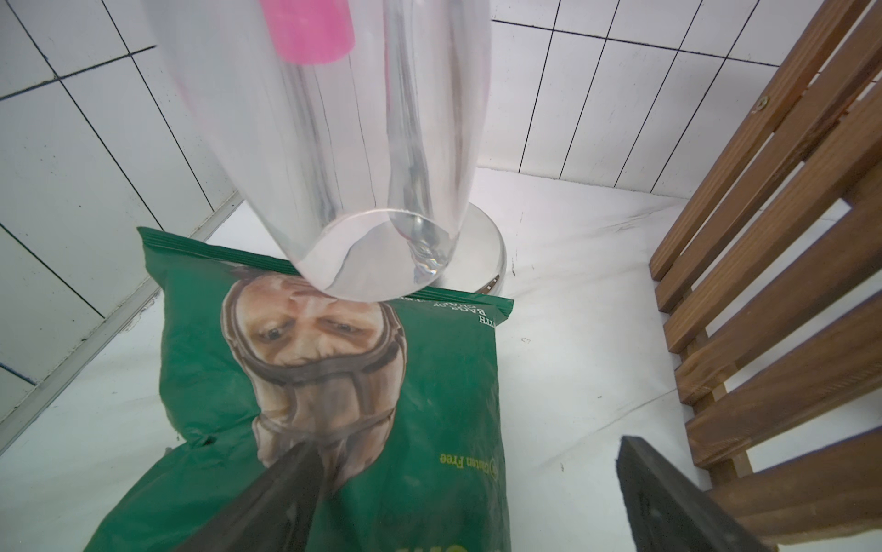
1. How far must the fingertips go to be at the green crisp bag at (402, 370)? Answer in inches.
2.0 in.
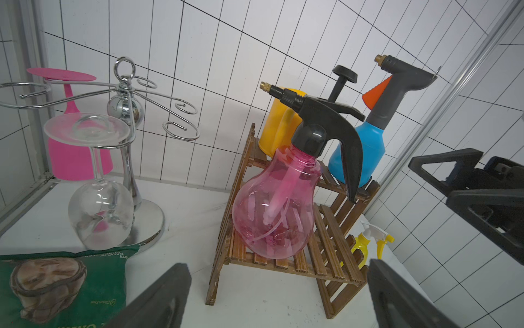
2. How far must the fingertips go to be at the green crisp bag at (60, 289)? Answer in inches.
13.1 in.
